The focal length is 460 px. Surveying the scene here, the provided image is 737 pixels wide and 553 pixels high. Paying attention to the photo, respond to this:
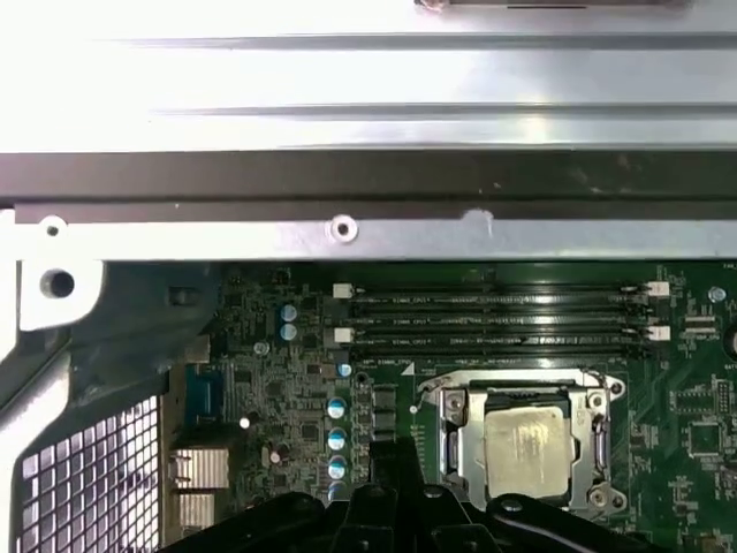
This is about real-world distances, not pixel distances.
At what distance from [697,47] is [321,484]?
31.2 centimetres

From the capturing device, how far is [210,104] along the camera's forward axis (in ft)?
0.833

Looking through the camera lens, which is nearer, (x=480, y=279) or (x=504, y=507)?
(x=504, y=507)

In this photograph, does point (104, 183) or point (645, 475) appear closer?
point (104, 183)

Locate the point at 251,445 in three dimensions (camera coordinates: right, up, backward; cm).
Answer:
(-5.6, -8.1, -22.4)

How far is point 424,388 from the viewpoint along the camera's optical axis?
224 mm

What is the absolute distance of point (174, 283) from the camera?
5.41 inches

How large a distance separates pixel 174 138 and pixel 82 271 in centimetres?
20.1

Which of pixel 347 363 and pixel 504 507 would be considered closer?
pixel 504 507

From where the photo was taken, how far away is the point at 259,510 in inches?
3.98

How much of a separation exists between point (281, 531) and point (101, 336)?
0.059 meters

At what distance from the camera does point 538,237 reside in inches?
3.05

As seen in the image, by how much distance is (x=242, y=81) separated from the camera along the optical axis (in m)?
0.253

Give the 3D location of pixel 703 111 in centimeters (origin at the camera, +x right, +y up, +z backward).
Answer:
(19.1, 9.7, -25.6)

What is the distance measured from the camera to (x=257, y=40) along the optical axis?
9.92 inches

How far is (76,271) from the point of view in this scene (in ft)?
0.258
